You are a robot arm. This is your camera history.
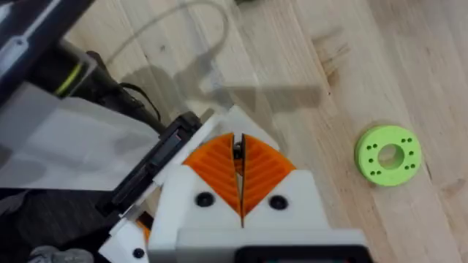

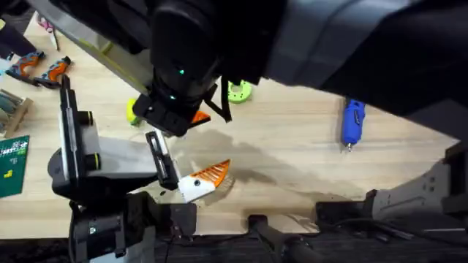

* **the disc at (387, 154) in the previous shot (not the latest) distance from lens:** 397 mm
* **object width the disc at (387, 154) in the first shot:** 92 mm
